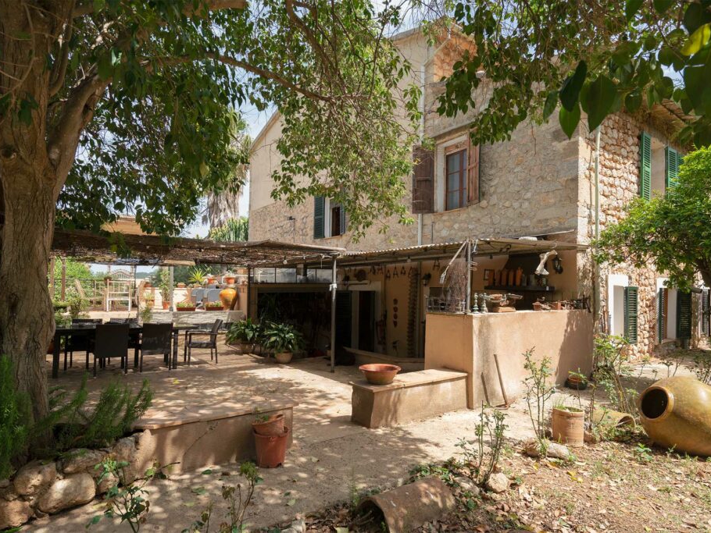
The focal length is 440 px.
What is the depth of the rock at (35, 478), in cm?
304.7
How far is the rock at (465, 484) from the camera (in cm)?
362.6
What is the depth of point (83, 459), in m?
3.244
